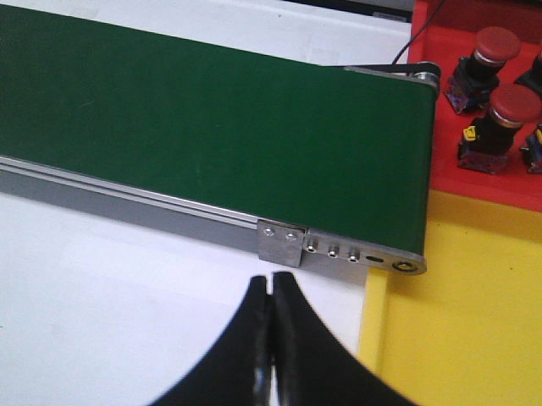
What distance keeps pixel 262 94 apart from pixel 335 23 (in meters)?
0.202

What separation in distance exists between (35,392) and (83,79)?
237mm

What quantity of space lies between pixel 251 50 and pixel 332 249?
27.0cm

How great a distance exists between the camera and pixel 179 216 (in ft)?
1.183

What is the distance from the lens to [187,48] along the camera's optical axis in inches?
14.08

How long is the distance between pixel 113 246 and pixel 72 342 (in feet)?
0.254

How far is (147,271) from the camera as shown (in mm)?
335

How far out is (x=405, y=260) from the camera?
10.63 inches

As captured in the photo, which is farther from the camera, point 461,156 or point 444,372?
point 461,156

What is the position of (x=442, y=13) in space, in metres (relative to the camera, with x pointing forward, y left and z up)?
(0.468, -0.194, 0.200)

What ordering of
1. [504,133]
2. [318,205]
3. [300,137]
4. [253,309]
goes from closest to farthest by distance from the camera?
[253,309] < [318,205] < [300,137] < [504,133]

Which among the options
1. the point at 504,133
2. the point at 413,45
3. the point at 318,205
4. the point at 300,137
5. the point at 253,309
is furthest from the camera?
the point at 413,45

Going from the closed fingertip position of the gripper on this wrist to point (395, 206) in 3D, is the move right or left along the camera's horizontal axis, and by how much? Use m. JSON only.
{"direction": "right", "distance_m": 0.084}

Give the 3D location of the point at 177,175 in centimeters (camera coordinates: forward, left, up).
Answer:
(29.7, 6.5, 1.3)

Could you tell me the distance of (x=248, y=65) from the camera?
349mm

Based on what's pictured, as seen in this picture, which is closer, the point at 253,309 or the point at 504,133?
the point at 253,309

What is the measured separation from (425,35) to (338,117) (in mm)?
187

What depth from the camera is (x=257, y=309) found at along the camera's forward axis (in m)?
0.092

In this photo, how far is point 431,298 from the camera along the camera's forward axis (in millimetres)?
324

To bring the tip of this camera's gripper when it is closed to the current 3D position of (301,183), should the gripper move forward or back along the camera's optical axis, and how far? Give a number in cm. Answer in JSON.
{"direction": "forward", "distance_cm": 17.8}

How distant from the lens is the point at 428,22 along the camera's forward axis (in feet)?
1.425

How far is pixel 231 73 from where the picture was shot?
345 millimetres

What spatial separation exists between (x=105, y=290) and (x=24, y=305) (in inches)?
2.36

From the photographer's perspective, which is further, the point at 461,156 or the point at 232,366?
the point at 461,156

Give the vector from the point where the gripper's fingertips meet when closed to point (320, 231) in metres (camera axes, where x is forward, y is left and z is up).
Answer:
(0.160, -0.032, 0.007)

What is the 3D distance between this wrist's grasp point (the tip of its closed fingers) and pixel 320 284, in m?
0.222

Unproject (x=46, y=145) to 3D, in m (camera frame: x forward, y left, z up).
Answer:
(0.308, 0.162, 0.035)
